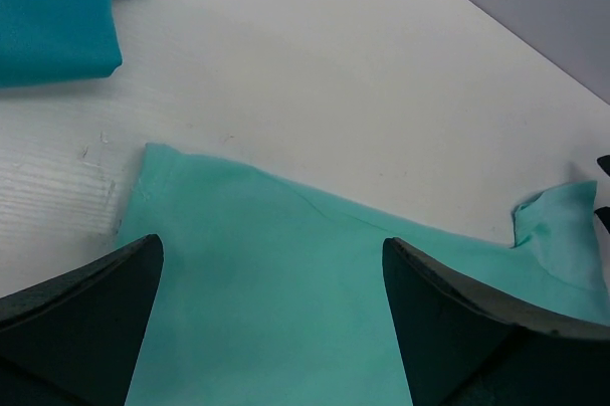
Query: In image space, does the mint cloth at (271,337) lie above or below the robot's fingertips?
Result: Below.
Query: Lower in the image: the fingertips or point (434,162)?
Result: The fingertips.
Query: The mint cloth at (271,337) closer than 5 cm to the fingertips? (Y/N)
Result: N.
